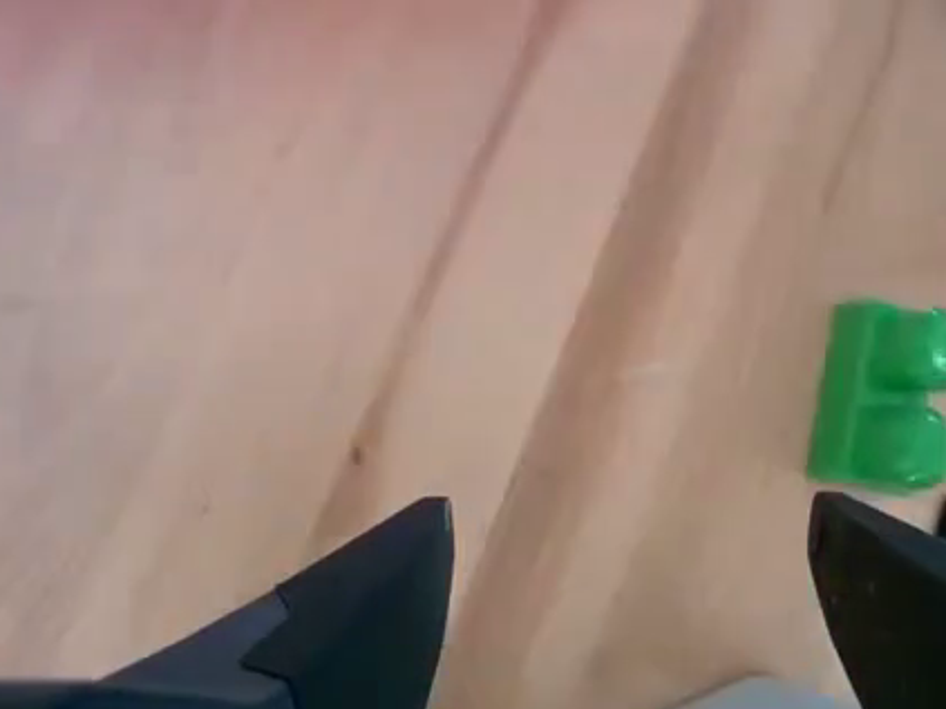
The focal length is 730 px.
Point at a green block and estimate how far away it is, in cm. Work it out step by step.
Position in the image: (897, 350)
Edge pixels: (875, 487), (903, 308)
Size in pixels = √((903 − 875)² + (487 − 308)²) = 181 px
Real size ≈ 6.3 cm
Distance from the camera = focal length × real size / size in pixels = 730 × 6.3 / 181 = 25.4 cm
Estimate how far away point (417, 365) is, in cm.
21.2
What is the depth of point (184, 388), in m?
0.189
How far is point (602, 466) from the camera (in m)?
0.234
